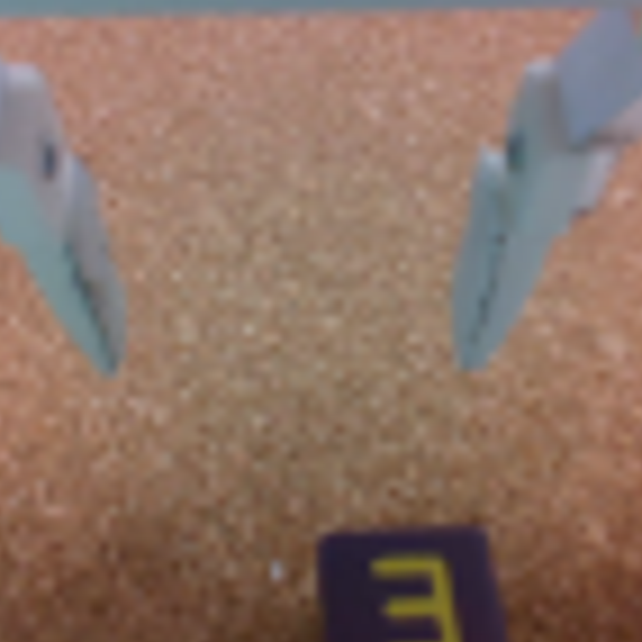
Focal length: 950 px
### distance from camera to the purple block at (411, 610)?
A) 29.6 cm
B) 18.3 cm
B) 18.3 cm

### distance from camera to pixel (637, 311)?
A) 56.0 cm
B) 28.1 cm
B) 28.1 cm

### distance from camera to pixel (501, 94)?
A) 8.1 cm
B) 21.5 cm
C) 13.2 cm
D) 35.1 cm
D) 35.1 cm

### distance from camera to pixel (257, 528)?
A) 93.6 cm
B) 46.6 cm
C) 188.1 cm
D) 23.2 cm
D) 23.2 cm

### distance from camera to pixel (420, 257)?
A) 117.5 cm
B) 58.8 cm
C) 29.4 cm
C) 29.4 cm

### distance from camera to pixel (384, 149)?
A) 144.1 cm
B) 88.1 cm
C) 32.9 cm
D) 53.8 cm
C) 32.9 cm

